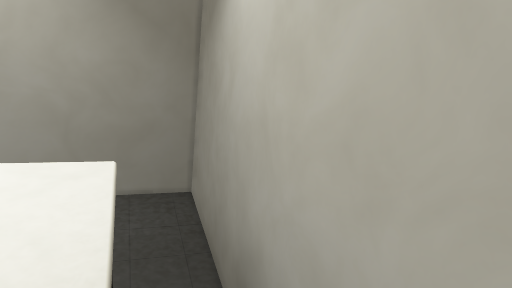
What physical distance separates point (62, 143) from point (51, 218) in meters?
1.562

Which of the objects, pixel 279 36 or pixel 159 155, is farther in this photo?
pixel 159 155

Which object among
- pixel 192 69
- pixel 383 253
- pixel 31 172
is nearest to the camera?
pixel 383 253

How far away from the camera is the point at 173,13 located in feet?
7.882

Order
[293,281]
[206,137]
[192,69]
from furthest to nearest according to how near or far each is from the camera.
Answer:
[192,69]
[206,137]
[293,281]

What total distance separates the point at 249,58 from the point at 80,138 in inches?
60.01

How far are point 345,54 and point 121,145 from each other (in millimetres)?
2083

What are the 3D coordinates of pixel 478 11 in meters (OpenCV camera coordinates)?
(0.309, -0.184, 0.532)

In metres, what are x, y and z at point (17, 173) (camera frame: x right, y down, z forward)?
(-0.819, 0.101, 1.314)

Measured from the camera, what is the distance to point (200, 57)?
2.508m

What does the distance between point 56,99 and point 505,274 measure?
248.4 cm

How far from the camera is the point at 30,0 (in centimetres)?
215.1

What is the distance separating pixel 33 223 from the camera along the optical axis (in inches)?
41.55

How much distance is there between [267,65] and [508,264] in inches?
38.50

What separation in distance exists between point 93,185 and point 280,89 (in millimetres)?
705

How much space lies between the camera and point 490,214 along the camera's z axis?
0.516m

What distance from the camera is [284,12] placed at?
1.181m

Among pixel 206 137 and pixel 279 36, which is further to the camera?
pixel 206 137

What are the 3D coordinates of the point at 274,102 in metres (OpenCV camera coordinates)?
(0.061, -0.137, 1.264)

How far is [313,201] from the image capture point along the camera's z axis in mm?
1004

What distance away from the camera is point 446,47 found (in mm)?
586

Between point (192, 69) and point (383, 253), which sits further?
point (192, 69)

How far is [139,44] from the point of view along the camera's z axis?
2.407 metres
